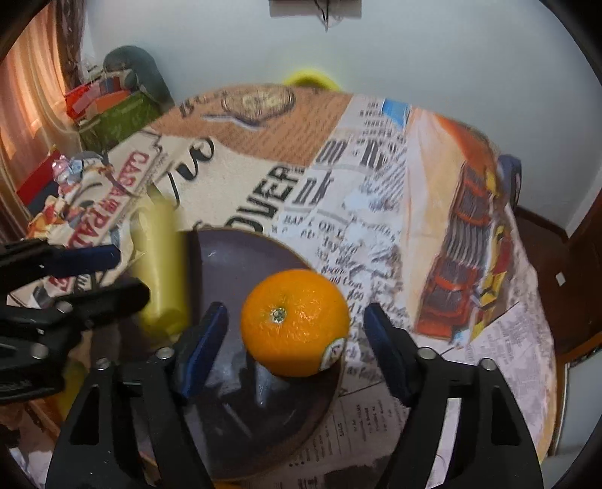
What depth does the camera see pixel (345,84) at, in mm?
Around 887mm.
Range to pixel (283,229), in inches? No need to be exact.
About 9in.
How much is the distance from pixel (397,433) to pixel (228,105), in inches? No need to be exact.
Roughly 19in.
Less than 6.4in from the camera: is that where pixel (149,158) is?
Nope
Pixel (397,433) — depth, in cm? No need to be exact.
I'd say 11cm.
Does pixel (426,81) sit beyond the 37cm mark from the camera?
Yep
